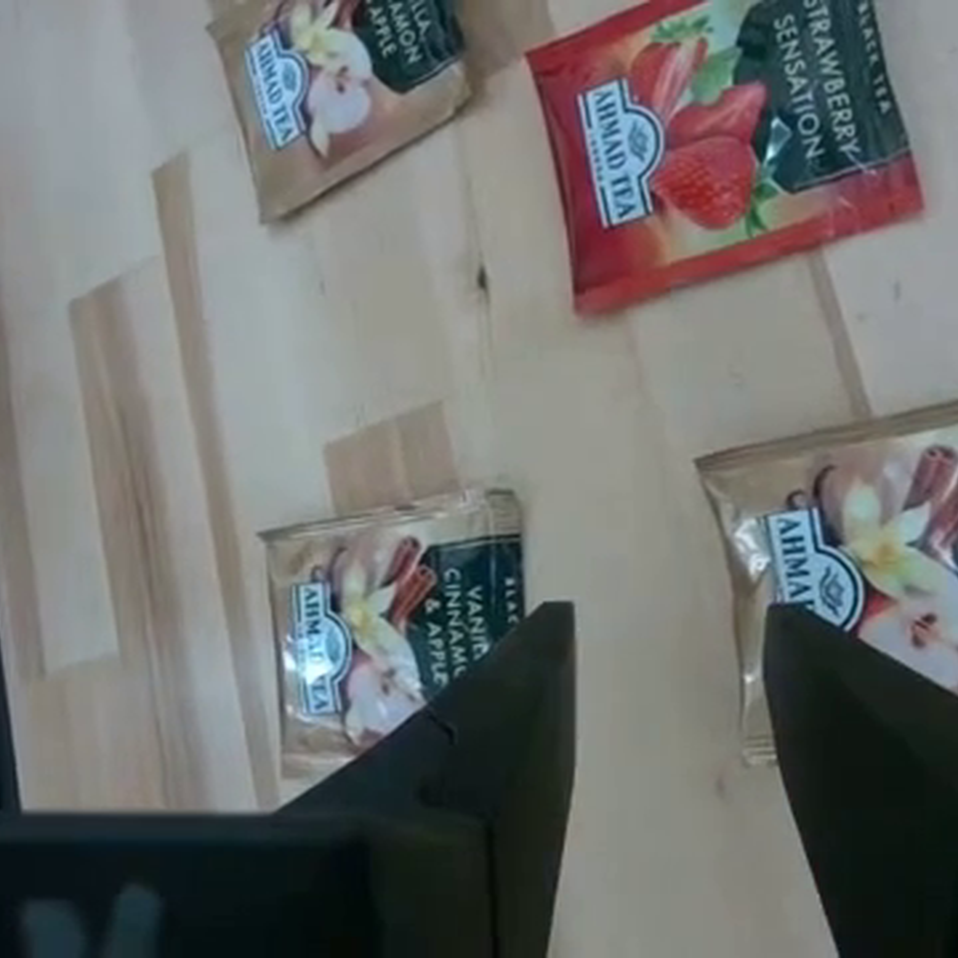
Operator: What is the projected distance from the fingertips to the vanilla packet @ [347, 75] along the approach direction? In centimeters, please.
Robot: Roughly 15.3cm.
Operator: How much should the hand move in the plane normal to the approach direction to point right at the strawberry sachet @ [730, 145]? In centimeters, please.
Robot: It's 1.9cm to the right and 5.9cm up in the gripper's frame.
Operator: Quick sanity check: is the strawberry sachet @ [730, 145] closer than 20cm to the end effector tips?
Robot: yes
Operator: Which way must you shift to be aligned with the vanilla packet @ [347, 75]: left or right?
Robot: Pretty sure it's left.
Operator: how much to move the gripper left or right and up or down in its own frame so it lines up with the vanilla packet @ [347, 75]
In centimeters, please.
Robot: The sideways and vertical offset from the gripper's axis to the vanilla packet @ [347, 75] is 7.5cm to the left and 7.7cm up.
